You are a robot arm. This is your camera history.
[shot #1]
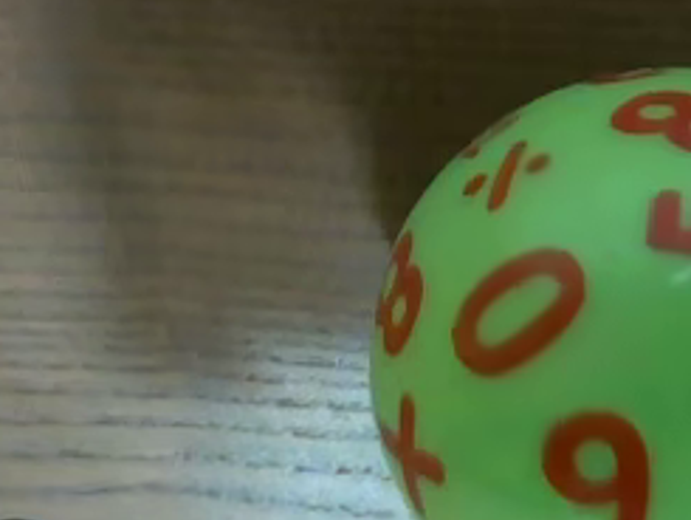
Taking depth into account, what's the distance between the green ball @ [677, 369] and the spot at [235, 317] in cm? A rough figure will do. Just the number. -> 8
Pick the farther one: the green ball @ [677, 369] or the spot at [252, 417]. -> spot at [252, 417]
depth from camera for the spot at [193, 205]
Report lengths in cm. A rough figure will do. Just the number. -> 14
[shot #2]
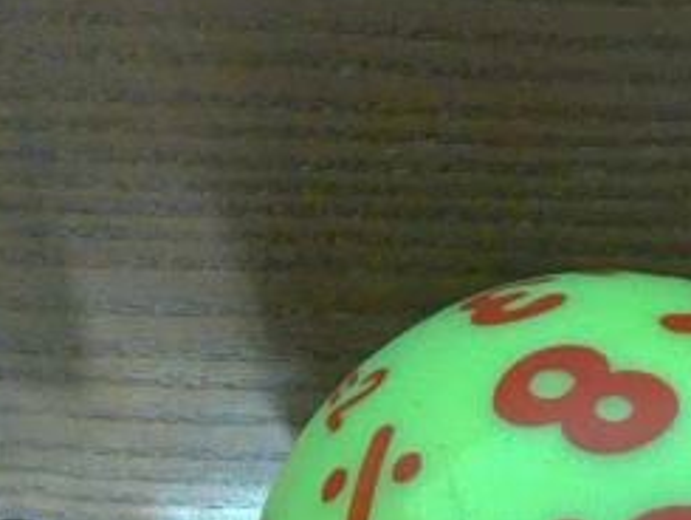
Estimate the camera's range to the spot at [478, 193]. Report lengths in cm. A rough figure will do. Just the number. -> 11
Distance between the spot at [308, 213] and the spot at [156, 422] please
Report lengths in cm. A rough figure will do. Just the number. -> 3
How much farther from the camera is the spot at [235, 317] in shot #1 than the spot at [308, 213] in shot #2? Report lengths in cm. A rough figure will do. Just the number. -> 3
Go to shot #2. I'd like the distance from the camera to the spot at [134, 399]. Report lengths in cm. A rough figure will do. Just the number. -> 12
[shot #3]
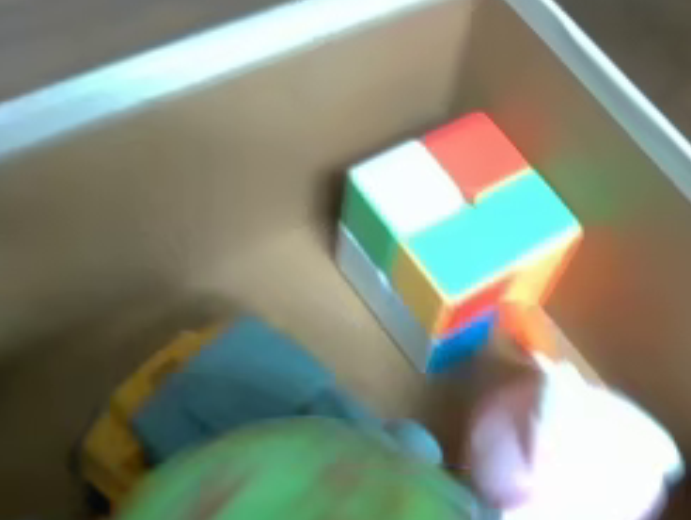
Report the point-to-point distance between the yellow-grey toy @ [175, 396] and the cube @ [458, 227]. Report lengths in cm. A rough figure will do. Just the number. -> 9
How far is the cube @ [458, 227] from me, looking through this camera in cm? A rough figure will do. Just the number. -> 26
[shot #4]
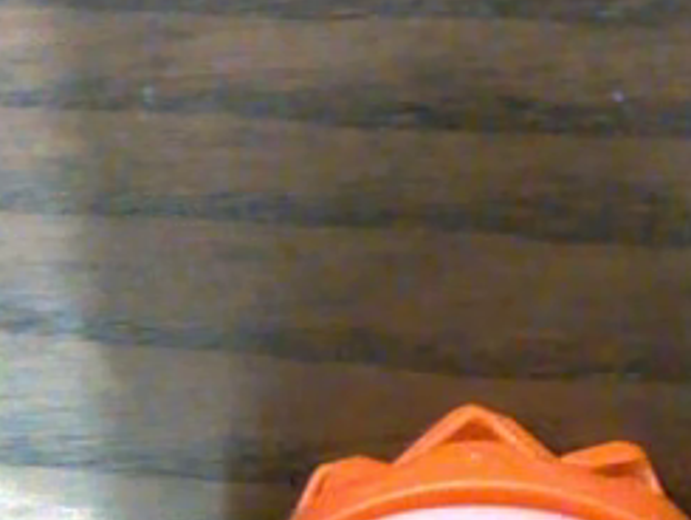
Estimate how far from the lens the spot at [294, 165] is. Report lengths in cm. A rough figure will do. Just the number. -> 9
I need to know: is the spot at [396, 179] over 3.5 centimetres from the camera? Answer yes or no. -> Yes
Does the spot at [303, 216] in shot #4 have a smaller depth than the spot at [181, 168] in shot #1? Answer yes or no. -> Yes
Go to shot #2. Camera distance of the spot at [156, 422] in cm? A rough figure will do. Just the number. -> 12
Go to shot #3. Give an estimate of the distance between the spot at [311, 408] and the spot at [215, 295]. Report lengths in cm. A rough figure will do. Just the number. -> 10
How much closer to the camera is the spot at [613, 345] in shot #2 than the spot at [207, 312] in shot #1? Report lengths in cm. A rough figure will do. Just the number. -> 7
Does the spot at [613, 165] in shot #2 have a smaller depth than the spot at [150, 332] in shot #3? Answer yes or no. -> Yes
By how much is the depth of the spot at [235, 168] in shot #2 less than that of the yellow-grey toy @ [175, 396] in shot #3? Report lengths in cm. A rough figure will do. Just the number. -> 10
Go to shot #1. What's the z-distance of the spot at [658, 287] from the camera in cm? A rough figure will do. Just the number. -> 7
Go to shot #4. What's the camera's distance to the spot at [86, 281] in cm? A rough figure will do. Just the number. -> 9
